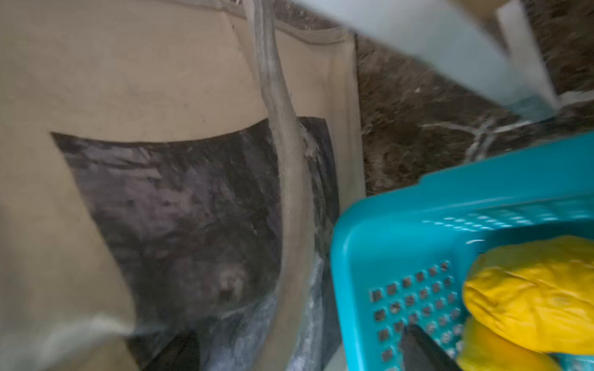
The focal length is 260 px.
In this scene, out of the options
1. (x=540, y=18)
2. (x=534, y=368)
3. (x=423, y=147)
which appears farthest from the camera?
(x=423, y=147)

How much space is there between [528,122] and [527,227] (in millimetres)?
63

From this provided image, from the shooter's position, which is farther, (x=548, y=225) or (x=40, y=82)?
(x=548, y=225)

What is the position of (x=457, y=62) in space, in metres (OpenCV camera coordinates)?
(0.040, -0.029, 0.064)

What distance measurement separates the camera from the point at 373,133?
250mm

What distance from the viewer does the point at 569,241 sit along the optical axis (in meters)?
0.12

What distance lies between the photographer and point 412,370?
8.4 cm

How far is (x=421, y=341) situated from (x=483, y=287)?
0.09 metres

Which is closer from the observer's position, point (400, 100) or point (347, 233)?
point (347, 233)

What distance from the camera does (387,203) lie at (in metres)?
0.13

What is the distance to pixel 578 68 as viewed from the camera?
14.7 cm

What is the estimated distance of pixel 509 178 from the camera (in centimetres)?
8.9

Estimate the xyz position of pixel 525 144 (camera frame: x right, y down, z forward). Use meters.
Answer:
(0.147, -0.025, 0.166)

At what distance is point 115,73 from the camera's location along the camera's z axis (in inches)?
4.28

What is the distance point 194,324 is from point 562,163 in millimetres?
129

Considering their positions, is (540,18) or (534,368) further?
(540,18)

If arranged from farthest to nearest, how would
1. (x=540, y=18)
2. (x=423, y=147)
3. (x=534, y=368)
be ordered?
(x=423, y=147) > (x=540, y=18) > (x=534, y=368)

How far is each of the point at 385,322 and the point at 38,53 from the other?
0.644 feet

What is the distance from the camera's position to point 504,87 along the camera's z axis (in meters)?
0.09

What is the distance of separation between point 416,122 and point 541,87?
3.09 inches

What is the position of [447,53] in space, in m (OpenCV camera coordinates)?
(0.035, -0.028, 0.060)

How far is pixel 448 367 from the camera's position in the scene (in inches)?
2.71

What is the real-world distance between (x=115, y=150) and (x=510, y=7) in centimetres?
23.7
